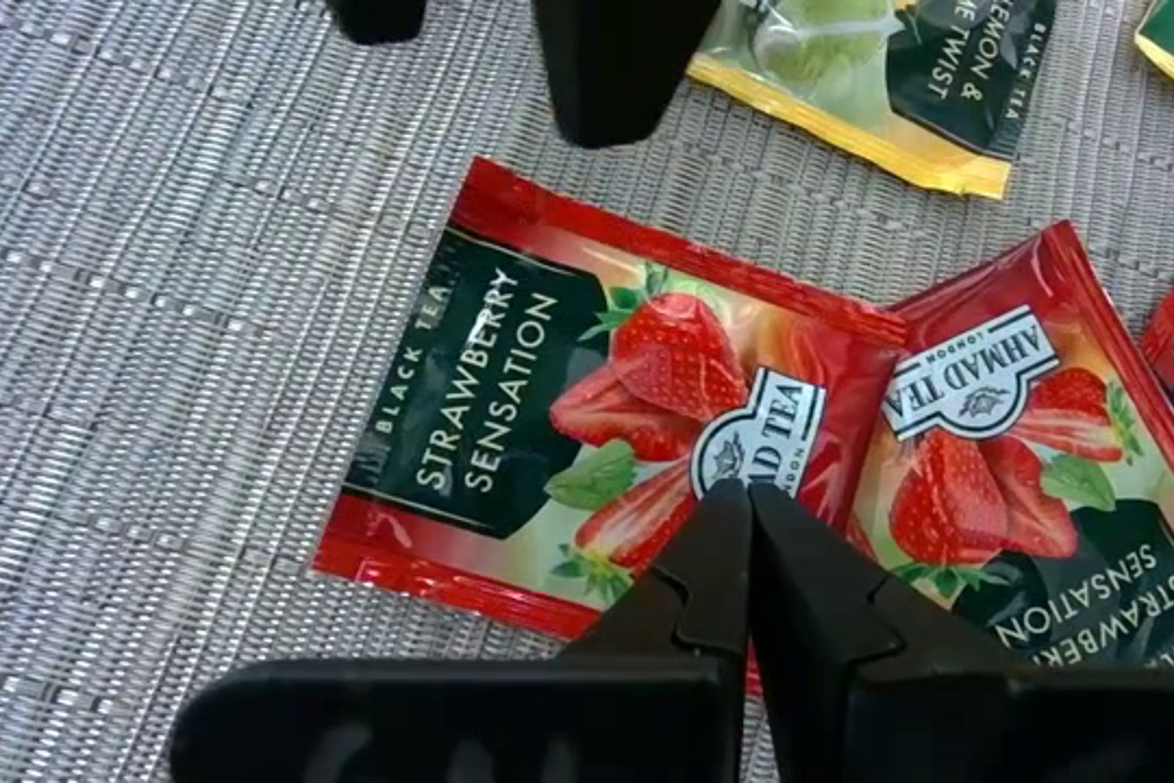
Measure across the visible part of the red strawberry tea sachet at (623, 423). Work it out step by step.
Physical size ≈ 6.4 cm
Opposite edges: (546, 629), (692, 244)
Apparent size = √((692 - 546)² + (629 - 244)²) = 412 px
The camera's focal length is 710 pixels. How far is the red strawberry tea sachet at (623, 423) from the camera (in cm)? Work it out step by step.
Distance = focal length · physical size / apparent size = 710 · 6.4 / 412 = 11.0 cm
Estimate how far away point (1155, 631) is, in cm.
11.5
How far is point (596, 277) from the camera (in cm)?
11.2
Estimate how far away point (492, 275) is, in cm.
10.9
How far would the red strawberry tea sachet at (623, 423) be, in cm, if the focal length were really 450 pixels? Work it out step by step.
Distance = focal length · physical size / apparent size = 450 · 6.4 / 412 = 7.0 cm
